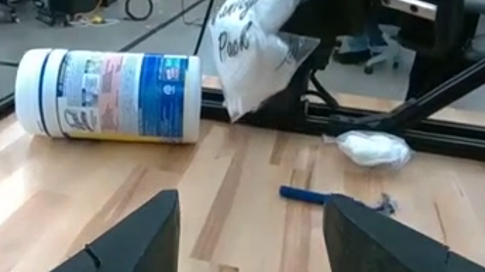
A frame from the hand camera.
> Tell me whether the jaws would still fall short of the blue label near (x=161, y=83) once pushed 20 cm along their axis. Reply YES or NO.
YES.
> How far across, left or right, is the blue label near (x=161, y=83) from the jaws (centimeters)? A rough figure will do.
Left 7 cm.
